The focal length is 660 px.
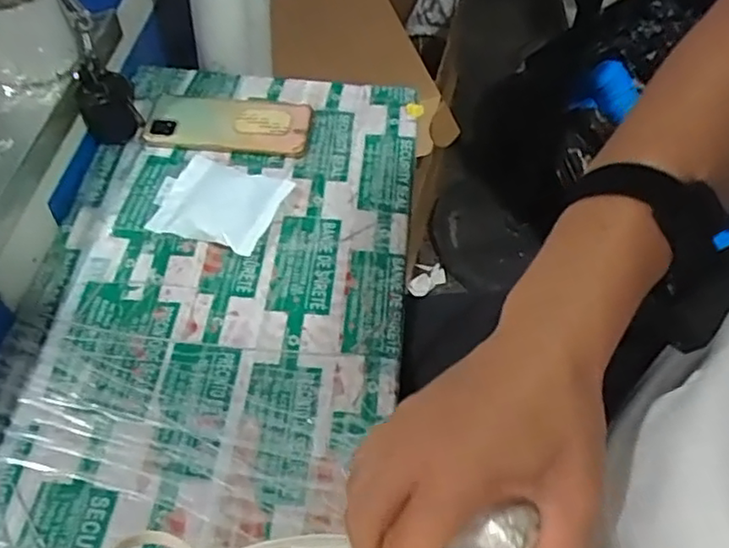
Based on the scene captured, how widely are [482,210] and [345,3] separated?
1.780 feet

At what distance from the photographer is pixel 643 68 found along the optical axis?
1.462 m

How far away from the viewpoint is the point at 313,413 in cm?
49.6

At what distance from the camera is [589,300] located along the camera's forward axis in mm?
330

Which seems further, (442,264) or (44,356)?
(442,264)

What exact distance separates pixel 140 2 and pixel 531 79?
3.685 feet

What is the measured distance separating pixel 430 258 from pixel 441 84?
44.3 cm

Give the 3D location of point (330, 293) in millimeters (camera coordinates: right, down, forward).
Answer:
(-29, 16, 564)

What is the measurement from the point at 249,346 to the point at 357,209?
0.175m

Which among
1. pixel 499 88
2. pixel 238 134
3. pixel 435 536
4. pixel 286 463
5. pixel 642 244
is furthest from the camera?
pixel 499 88

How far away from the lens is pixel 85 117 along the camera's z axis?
0.641 m

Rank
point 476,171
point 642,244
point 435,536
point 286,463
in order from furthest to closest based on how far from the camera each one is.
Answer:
point 476,171 → point 286,463 → point 642,244 → point 435,536

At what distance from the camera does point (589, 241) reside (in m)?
0.343

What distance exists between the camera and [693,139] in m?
0.344

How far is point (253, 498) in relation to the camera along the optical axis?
1.493ft

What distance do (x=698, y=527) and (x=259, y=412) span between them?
324mm

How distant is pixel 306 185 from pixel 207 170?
97mm

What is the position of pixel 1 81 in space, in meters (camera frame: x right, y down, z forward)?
(-0.327, -0.173, 0.593)

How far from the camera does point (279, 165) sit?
0.662 meters

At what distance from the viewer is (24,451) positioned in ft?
1.539

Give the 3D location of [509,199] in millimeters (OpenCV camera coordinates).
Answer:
(333, -172, 1506)

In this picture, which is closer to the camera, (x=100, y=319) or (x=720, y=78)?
(x=720, y=78)

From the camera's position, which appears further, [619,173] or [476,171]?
[476,171]
